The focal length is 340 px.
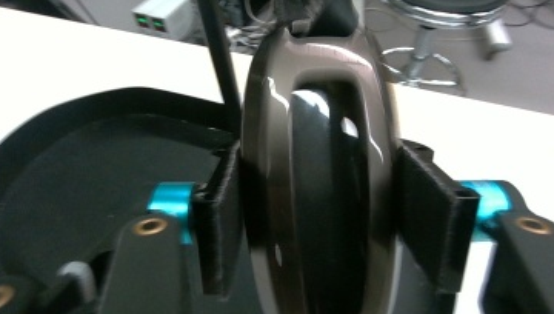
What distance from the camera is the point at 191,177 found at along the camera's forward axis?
24.2 centimetres

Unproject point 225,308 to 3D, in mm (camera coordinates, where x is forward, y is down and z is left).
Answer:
(187, 85, 29)

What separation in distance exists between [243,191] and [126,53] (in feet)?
1.151

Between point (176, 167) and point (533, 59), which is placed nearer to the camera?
point (176, 167)

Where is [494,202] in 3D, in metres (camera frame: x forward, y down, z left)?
(0.073, 0.010, -0.048)

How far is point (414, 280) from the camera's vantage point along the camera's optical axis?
0.186 meters

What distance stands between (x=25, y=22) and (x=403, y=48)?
112.0 centimetres

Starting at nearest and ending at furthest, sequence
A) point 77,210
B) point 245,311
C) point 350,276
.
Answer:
1. point 350,276
2. point 245,311
3. point 77,210

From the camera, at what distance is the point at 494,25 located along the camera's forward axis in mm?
1420

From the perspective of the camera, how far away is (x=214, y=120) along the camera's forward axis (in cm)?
25.7

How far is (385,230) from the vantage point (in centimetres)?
8.3

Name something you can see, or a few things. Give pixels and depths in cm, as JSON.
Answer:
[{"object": "tray", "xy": [56, 177], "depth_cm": 24.7}]

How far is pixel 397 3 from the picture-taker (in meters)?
0.811

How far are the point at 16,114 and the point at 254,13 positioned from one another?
1422 millimetres

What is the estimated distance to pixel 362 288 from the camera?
8.3 cm

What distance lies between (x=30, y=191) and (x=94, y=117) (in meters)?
0.070

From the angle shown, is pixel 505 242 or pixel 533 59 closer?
pixel 505 242

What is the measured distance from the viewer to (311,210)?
0.264 ft
